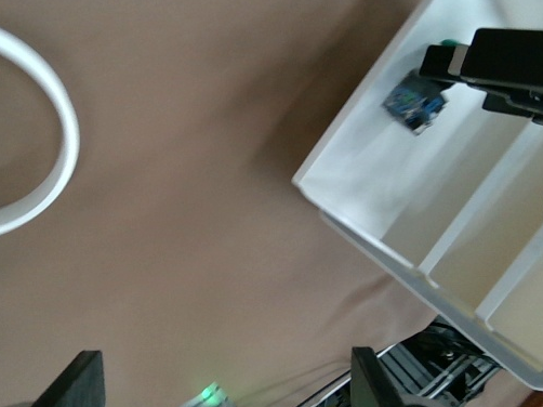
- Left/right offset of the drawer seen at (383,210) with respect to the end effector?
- Right 0.147 metres
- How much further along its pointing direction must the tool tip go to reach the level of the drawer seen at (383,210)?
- 0.292 metres
